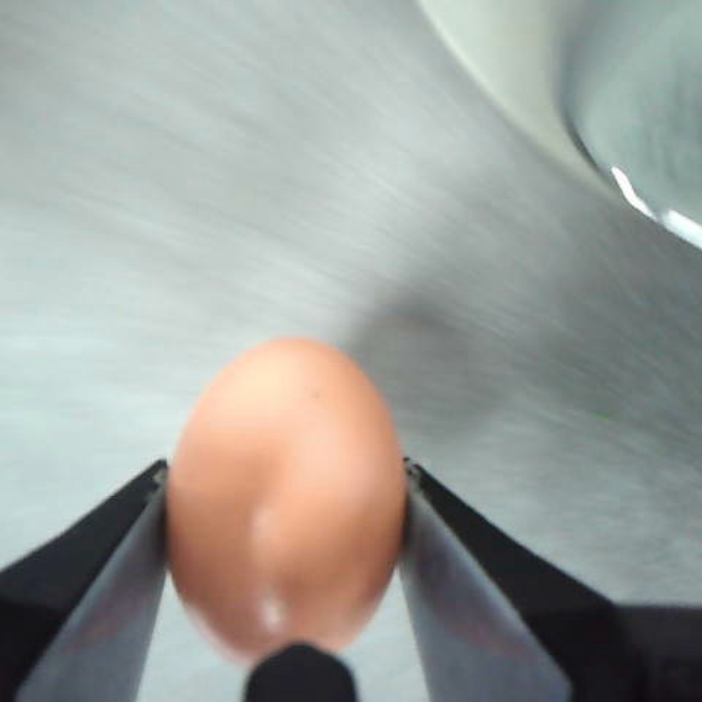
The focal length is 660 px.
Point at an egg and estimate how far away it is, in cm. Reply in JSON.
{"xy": [288, 489], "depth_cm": 10.0}
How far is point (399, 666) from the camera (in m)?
0.19
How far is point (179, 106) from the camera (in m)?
0.20
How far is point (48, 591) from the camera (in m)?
0.08
